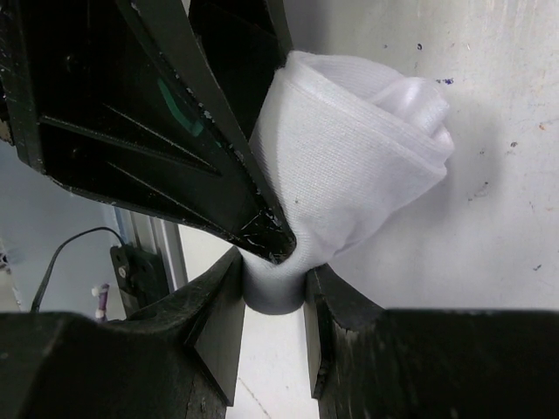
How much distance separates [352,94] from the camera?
0.091m

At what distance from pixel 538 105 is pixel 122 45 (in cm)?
12.8

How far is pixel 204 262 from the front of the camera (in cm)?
25.1

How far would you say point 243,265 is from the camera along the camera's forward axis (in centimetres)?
12.7

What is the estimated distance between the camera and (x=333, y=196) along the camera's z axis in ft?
0.331

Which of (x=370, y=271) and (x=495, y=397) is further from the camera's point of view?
(x=370, y=271)

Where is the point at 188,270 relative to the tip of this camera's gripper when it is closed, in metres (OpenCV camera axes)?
(-0.071, 0.030, 0.118)

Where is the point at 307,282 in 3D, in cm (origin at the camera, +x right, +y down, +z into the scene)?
(0.7, 2.6, 11.8)

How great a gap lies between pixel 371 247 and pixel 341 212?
68 millimetres

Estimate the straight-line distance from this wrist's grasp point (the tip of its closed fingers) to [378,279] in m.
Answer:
0.056

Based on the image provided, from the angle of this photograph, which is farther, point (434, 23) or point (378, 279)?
point (378, 279)

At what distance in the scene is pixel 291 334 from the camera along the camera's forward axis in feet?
0.716

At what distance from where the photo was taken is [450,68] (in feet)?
0.407

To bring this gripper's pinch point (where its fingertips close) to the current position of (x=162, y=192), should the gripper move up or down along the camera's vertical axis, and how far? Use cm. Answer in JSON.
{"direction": "up", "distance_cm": 2.3}

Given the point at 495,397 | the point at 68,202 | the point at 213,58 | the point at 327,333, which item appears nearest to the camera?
the point at 495,397

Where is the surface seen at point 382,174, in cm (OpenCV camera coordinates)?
(2.7, -1.0, 9.8)

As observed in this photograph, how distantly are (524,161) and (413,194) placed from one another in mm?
48

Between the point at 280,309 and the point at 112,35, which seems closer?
the point at 112,35

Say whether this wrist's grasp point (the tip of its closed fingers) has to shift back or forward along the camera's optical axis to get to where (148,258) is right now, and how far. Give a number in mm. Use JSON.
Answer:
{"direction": "forward", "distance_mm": 136}

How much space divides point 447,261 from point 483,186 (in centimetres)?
3.6

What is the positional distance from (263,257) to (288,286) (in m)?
0.018

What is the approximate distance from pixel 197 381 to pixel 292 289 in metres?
0.056

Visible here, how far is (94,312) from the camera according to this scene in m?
0.413

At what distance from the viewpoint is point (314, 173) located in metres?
0.099

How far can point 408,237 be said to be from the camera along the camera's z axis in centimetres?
15.3

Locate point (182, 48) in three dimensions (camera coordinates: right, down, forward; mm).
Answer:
(-24, -36, 78)

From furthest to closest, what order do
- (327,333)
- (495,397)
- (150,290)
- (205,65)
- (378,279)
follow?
(150,290), (378,279), (205,65), (327,333), (495,397)
